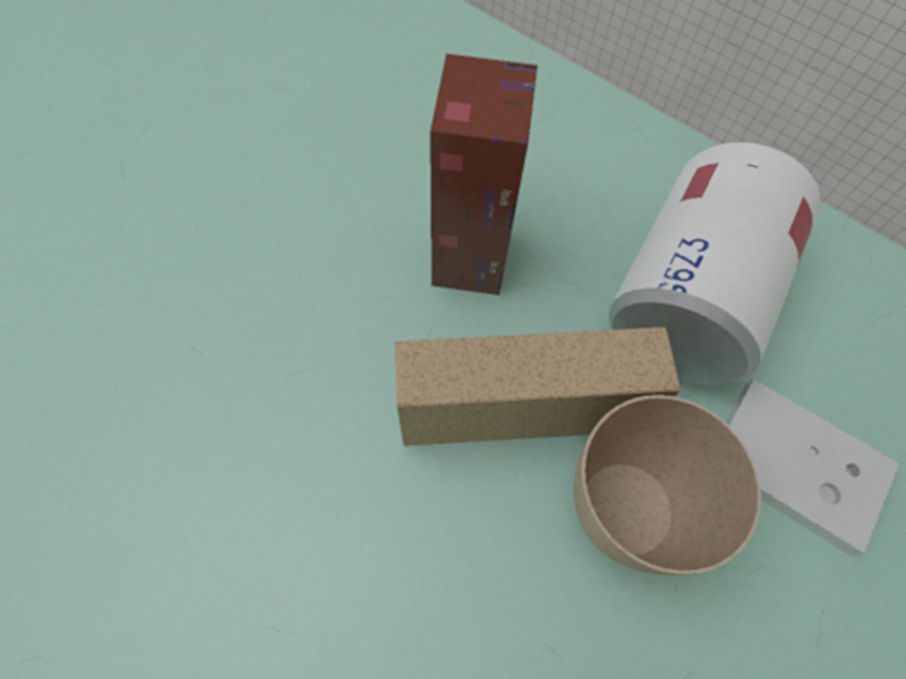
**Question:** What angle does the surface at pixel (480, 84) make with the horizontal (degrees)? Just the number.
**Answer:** 0

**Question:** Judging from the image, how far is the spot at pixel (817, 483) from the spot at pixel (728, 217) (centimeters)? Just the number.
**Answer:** 13.7

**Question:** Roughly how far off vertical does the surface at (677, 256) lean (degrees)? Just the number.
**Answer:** 56

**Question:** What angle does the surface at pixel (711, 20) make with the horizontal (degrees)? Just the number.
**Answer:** 90

